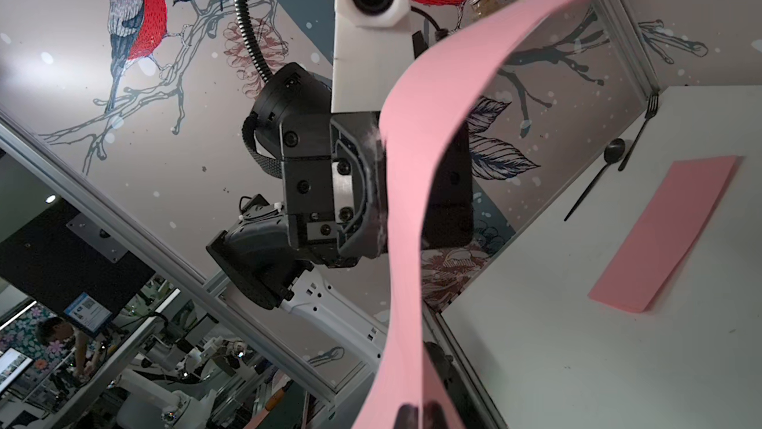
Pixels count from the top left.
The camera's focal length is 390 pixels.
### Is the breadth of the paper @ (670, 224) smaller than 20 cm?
yes

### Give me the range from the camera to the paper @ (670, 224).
62.1 cm

